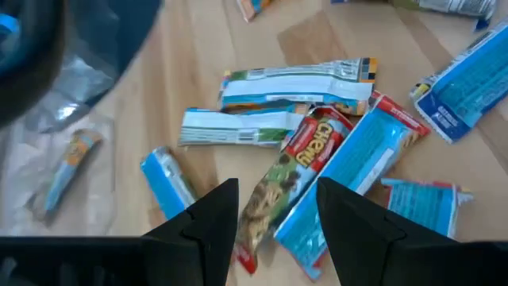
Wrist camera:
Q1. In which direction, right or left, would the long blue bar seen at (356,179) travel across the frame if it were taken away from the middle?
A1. Right.

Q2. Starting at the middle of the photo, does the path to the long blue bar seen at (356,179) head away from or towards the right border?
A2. Towards.

